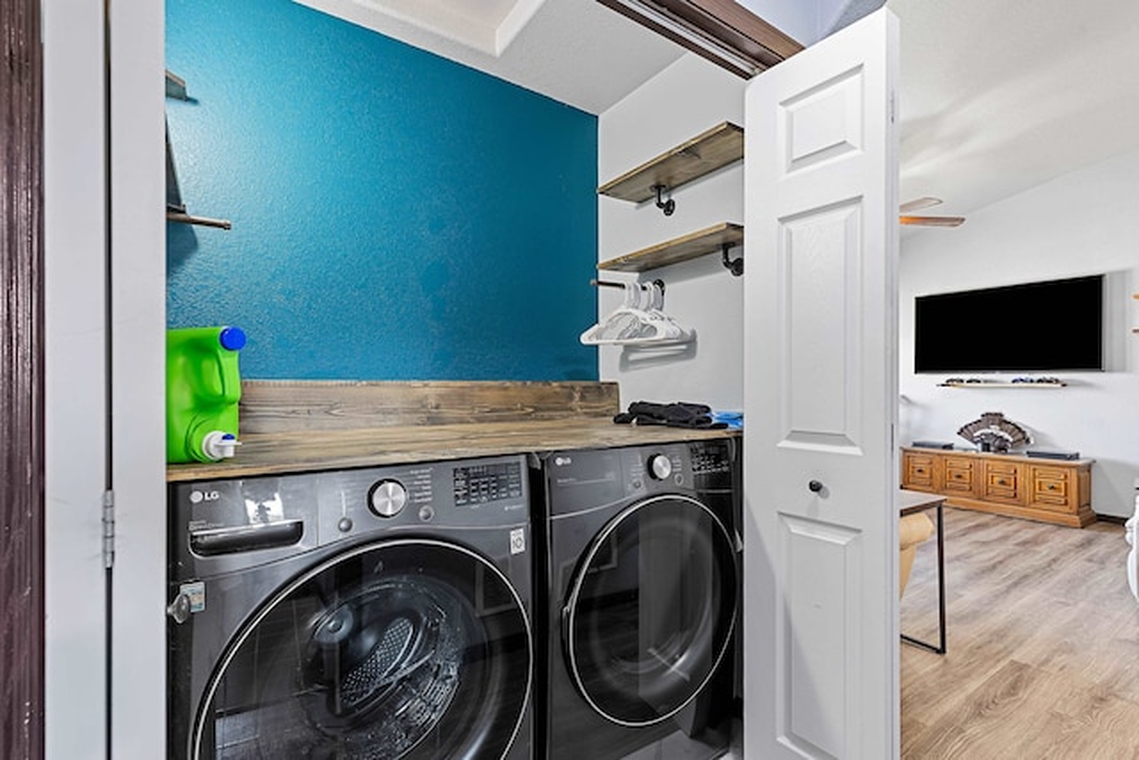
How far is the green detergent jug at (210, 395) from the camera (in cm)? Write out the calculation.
Edge pixels: (205, 327), (205, 463)
Real size: about 24.3 cm
Size in pixels = 463 - 327 = 136 px
Focal length: about 550 px
Depth = focal length * real size / size in pixels = 550 * 24.3 / 136 = 98.3 cm
